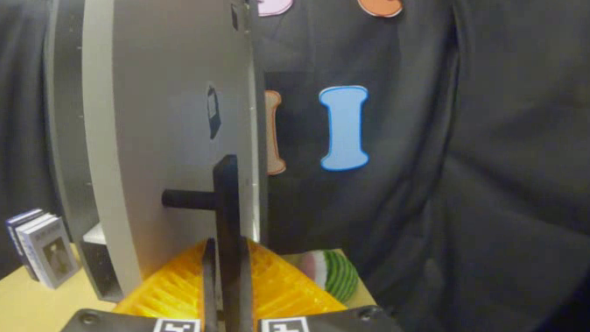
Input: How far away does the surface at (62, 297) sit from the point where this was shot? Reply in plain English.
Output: 0.192 m from the camera.
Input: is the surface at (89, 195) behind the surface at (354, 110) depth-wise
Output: no
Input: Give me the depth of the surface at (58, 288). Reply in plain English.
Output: Looks like 0.201 m.
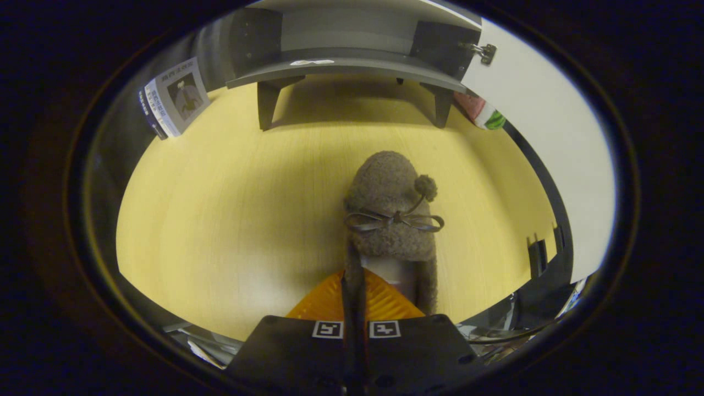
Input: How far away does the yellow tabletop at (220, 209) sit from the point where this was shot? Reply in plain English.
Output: 0.190 m from the camera.
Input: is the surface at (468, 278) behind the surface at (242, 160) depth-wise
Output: no
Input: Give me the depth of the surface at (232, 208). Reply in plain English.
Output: Looks like 0.192 m.
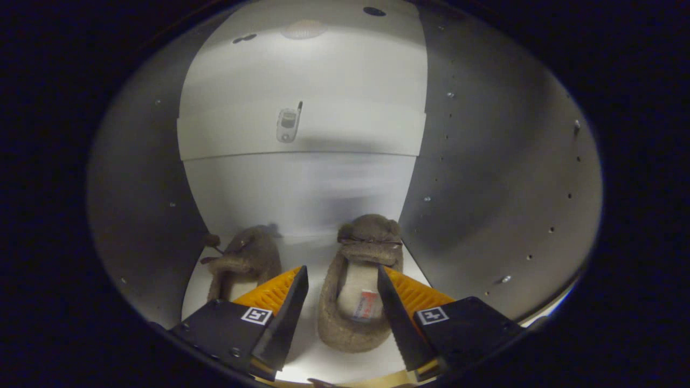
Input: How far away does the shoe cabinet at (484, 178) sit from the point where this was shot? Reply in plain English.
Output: 0.128 m from the camera.
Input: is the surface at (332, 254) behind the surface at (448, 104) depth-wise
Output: yes
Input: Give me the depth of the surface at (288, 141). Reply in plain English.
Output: Looks like 0.204 m.
